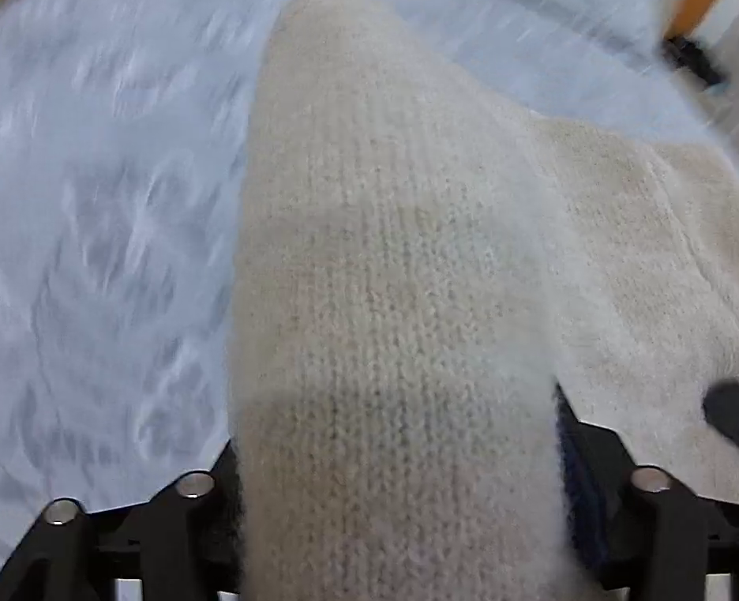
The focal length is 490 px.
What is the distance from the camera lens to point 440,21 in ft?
2.585

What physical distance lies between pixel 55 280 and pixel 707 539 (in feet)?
1.178

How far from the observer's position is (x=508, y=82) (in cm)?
72.1

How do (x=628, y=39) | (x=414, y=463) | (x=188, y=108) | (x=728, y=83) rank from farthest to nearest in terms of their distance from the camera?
(x=728, y=83), (x=628, y=39), (x=188, y=108), (x=414, y=463)

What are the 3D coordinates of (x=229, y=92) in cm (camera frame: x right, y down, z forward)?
(-15.1, -21.4, 46.2)

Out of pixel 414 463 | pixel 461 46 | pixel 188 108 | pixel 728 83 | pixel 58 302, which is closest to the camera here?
pixel 414 463

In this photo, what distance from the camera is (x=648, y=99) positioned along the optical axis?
3.431 feet

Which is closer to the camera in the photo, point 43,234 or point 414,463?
point 414,463

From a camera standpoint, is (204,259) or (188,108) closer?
(204,259)

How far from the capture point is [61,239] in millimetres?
304

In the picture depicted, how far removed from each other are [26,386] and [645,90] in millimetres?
1431

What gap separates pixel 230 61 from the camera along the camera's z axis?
1.617 ft

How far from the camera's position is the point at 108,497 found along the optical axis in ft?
0.761

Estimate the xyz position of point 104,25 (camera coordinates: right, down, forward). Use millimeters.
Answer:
(-333, -321, 458)

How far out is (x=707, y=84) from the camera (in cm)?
174.7

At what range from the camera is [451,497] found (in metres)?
0.070

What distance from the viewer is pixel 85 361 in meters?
0.269

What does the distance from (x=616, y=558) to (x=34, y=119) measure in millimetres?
498

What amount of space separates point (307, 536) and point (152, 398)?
241 millimetres

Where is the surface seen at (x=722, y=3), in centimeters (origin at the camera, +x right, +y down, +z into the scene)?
(175.3, -147.9, 161.8)

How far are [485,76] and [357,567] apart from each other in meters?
0.775

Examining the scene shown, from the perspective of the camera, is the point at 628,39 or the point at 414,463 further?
the point at 628,39

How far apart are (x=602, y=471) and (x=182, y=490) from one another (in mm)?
76
